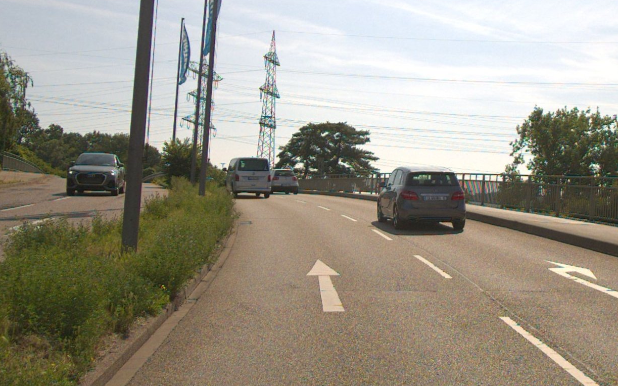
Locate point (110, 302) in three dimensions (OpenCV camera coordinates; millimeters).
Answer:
(-1488, 782, 6277)

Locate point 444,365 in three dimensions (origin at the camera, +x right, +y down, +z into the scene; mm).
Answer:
(1074, 1297, 6429)

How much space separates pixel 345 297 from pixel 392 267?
3170 millimetres

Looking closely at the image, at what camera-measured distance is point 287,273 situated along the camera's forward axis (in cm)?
1177

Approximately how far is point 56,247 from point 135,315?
1.45 m

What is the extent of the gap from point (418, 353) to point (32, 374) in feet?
10.6

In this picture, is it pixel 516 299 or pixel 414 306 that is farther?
pixel 516 299

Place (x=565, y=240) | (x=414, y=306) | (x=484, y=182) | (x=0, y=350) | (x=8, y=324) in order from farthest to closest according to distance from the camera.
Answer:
(x=484, y=182)
(x=565, y=240)
(x=414, y=306)
(x=8, y=324)
(x=0, y=350)

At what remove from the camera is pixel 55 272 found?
661 centimetres

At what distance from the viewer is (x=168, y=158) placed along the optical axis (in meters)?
47.9

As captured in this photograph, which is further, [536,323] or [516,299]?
[516,299]

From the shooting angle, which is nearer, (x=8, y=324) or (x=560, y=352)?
(x=8, y=324)

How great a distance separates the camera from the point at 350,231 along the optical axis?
19.6 metres

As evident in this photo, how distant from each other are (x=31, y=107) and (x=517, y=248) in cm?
4958

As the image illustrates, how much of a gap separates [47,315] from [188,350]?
116 centimetres

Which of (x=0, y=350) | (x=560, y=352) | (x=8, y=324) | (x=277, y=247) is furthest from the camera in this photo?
(x=277, y=247)

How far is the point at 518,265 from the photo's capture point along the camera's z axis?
12.9m

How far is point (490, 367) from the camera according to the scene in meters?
6.25

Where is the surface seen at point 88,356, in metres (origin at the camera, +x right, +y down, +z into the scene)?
(-1.48, 1.05, 5.66)

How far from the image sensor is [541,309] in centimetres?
891

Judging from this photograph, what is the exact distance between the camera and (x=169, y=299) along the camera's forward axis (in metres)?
8.76

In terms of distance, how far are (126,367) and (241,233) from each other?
1228 cm

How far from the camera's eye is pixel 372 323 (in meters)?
8.06
